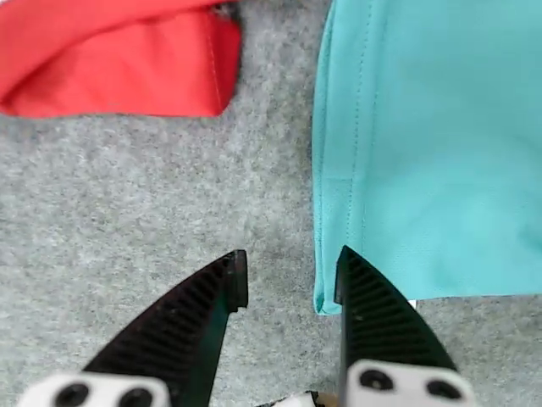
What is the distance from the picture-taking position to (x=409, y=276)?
19.5cm

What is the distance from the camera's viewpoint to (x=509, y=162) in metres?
0.167

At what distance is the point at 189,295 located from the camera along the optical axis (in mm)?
106

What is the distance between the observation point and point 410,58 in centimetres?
14.4

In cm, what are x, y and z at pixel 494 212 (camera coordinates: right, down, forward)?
(10.9, 0.6, 17.9)

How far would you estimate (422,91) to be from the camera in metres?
0.151

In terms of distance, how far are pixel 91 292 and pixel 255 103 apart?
0.128 metres

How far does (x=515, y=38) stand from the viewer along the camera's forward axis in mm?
142

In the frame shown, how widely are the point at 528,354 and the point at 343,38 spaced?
0.217 meters

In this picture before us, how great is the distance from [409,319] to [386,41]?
0.099 m

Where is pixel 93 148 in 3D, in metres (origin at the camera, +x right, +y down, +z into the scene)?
(-0.068, -0.020, 0.158)

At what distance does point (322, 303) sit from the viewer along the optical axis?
194mm

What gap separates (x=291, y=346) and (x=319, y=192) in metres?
0.100

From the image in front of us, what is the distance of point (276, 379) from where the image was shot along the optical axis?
9.08 inches

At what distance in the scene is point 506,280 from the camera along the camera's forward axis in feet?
0.627

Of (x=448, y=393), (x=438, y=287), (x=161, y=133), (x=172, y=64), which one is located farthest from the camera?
(x=438, y=287)

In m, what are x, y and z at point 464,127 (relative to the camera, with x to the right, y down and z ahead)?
(0.084, -0.029, 0.159)

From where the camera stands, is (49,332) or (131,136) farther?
(49,332)

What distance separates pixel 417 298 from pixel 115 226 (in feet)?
0.506

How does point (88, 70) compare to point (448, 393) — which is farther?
point (88, 70)

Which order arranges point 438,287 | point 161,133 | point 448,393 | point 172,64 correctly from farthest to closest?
point 438,287 > point 161,133 > point 172,64 > point 448,393

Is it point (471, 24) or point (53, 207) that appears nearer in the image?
point (471, 24)

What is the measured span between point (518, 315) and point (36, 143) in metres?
0.252
